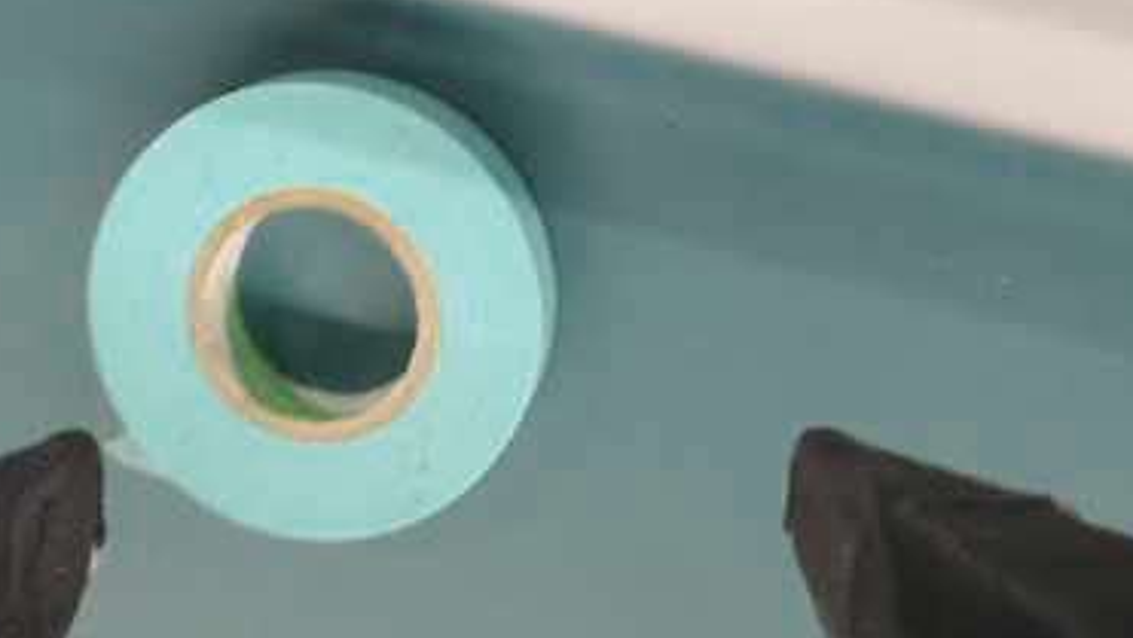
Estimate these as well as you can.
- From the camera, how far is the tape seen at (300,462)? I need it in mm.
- Approximately 229 millimetres
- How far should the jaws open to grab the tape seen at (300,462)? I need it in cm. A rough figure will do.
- Approximately 5 centimetres
